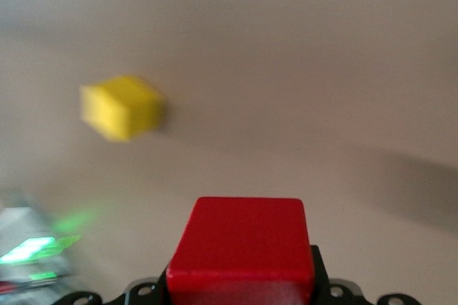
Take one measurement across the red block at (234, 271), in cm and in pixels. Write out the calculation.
Physical size ~ 5.0 cm
Endpoints: (167, 271), (313, 271)
Size in pixels = 313 - 167 = 146 px
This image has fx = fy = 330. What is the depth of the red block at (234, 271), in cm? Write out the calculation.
Depth = focal length * physical size / size in pixels = 330 * 5.0 / 146 = 11.3 cm
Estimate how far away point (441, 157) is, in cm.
23.4
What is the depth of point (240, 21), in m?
0.269
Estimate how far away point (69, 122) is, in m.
0.488
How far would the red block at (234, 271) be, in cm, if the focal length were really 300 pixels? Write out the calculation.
Depth = focal length * physical size / size in pixels = 300 * 5.0 / 146 = 10.3 cm
